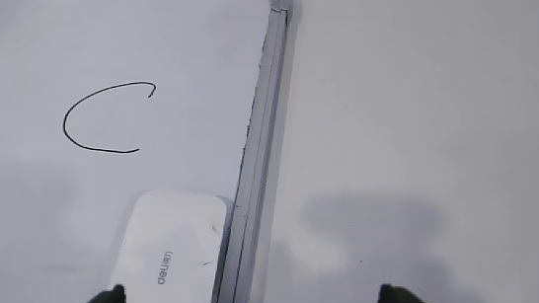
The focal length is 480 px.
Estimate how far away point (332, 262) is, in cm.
35.1
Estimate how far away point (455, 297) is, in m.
0.335
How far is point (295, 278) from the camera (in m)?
0.343
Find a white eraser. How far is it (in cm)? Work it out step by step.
Position in the image: (166, 268)
Edges: (110, 283), (213, 297)
Size in the image = √((213 - 110)² + (297 - 283)²) = 104 px
Actual size ≈ 6.2 cm
Depth = focal length × actual size / size in the image = 480 × 6.2 / 104 = 28.6 cm
